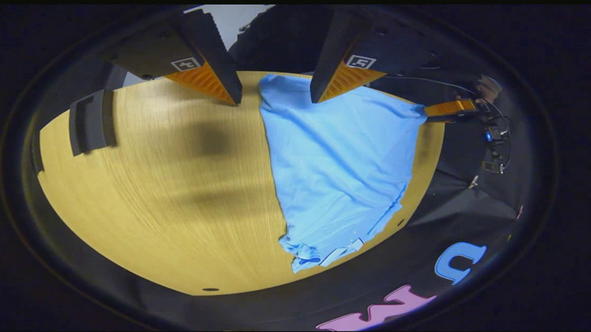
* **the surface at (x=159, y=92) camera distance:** 11.4cm
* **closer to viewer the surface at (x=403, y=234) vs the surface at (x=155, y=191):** The surface at (x=155, y=191)
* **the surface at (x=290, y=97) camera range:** 17.9cm
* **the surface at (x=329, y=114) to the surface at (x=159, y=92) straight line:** 20.5cm
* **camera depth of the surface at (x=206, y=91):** 10.5cm
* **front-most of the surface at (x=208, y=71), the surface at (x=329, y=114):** The surface at (x=208, y=71)
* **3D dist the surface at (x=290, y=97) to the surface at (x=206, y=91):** 9.9cm
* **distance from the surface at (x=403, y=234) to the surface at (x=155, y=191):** 96.6cm
